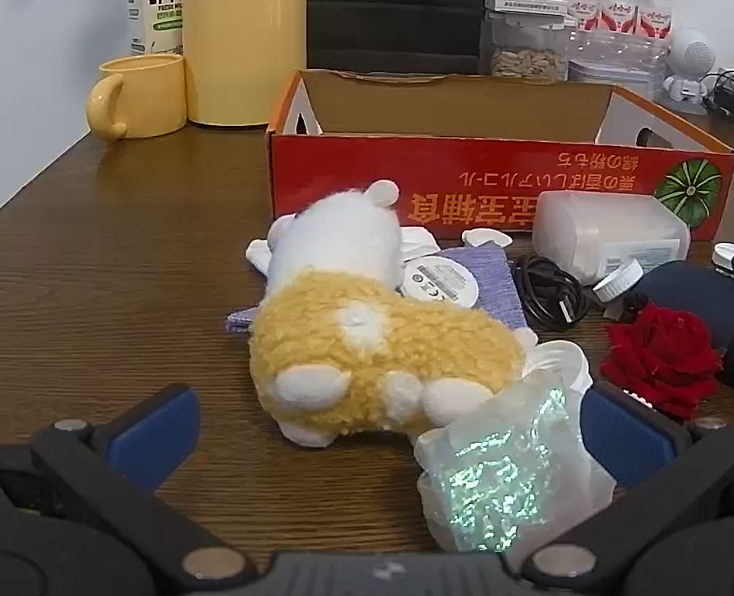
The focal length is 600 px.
[INFO] depth to the translucent plastic box located at column 612, row 231: 32.1cm
[INFO] measured depth of the iridescent bag located at column 500, row 476: 16.9cm
[INFO] the open red cardboard box located at column 500, row 191 distance to camera: 36.8cm
[INFO] more distant: the yellow-white plush toy located at column 371, row 339 or the yellow thermos located at column 243, row 2: the yellow thermos
[INFO] estimated 3D distance, the yellow thermos located at column 243, row 2 to the open red cardboard box located at column 500, row 191: 35.6cm
[INFO] the round white disc located at column 439, row 283 range from camera: 29.3cm
[INFO] farther target (the spot at column 670, row 477, the spot at column 673, row 93): the spot at column 673, row 93
